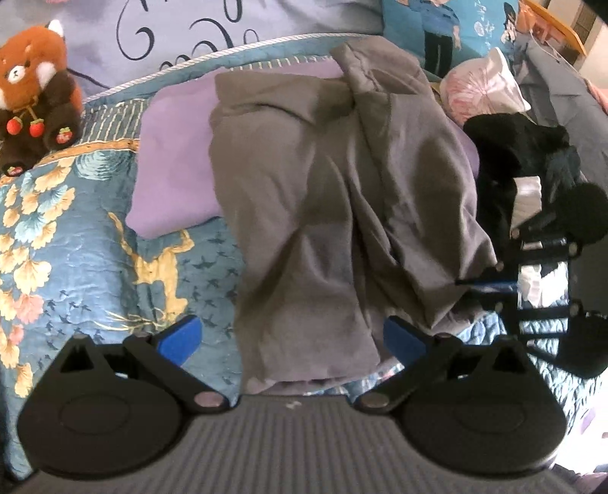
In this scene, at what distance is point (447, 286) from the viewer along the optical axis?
0.185 metres

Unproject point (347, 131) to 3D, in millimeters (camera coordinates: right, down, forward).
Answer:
(36, -95, 206)

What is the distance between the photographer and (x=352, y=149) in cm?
19.9

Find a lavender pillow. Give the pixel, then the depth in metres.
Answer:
(227, 27), 0.362 metres

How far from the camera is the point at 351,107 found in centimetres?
21.6

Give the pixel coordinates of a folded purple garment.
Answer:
(175,160)

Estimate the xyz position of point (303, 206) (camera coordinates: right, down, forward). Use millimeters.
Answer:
(2, -33, 194)

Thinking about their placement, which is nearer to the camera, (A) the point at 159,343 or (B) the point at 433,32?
(A) the point at 159,343

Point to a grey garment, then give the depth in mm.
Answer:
[323,198], 193 mm

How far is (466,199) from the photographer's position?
0.189 meters

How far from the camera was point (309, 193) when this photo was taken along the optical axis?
195 mm

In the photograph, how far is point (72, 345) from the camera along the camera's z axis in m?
0.068

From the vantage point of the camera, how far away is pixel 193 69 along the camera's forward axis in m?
0.391

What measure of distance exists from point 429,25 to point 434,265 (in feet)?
1.393

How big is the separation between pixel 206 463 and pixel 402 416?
1.65 inches

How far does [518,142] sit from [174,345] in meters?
0.367

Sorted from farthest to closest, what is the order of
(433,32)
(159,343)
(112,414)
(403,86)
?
1. (433,32)
2. (403,86)
3. (159,343)
4. (112,414)

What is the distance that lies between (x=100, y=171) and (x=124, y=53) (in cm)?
27.0

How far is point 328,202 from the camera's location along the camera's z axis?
0.628 feet

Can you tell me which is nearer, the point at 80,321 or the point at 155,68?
the point at 80,321

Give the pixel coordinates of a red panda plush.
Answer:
(34,87)
